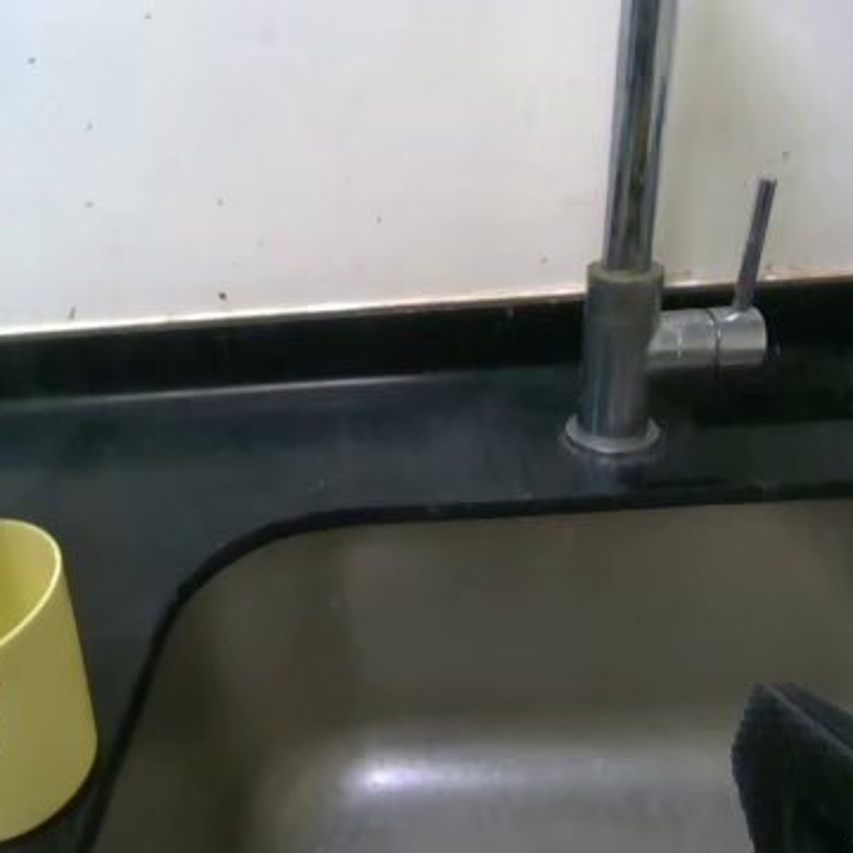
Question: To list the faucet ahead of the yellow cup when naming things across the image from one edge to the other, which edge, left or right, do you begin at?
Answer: right

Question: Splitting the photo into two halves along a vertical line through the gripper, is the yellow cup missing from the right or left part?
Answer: right

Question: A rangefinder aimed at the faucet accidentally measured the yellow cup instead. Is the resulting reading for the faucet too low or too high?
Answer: too low

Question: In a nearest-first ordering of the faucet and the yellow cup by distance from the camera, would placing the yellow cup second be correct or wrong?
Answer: wrong

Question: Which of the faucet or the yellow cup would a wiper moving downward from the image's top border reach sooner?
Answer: the faucet

